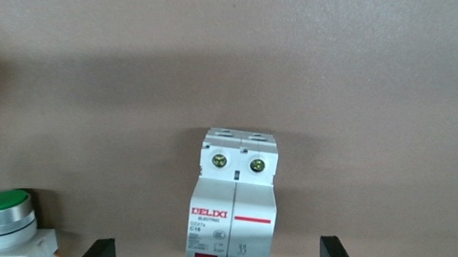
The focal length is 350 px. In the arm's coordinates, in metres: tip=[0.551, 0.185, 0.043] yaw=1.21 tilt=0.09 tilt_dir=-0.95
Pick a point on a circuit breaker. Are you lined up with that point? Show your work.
Circuit breaker: pixel (232, 227)
Going straight down, the gripper lands at: (218, 244)
Offset right in the picture ≈ 0.008 m
Offset up in the picture ≈ 0.018 m
Picture right, in the arm's axes = (cos(yaw), sin(yaw)) = (cos(1.21), sin(1.21)) = (0.353, 0.936)
Picture up, in the arm's axes = (-sin(yaw), cos(yaw)) = (-0.936, 0.353)
Move = offset right · picture right + offset up · picture up = 0.008 · (0.353, 0.936) + 0.018 · (-0.936, 0.353) = (-0.014, 0.014) m
Goal = tip + move = (0.551, 0.185) + (-0.014, 0.014) = (0.537, 0.199) m
Distance to move = √((-0.014)² + 0.014²) = 0.01980 m
Lined up (within 0.02 m)? 0.01980 < 0.02, so yes
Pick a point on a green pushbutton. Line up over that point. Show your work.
Green pushbutton: pixel (5, 236)
Going straight down, the gripper lands at: (218, 244)
Offset right in the picture ≈ -0.123 m
Offset up in the picture ≈ -0.010 m, ignoring height (the point only appears above the landing spot because of the viewpoint)
Picture right, in the arm's axes = (cos(yaw), sin(yaw)) = (cos(1.21), sin(1.21)) = (0.353, 0.936)
Picture up, in the arm's axes = (-sin(yaw), cos(yaw)) = (-0.936, 0.353)
Move = offset right · picture right + offset up · picture up = -0.123 · (0.353, 0.936) + (-0.010) · (-0.936, 0.353) = (-0.034, -0.119) m
Goal = tip + move = (0.551, 0.185) + (-0.034, -0.119) = (0.517, 0.066) m
Distance to move = √((-0.034)² + (-0.119)²) = 0.124 m
Lined up before the move (within 0.02 m)? 0.124 ≥ 0.02, so no
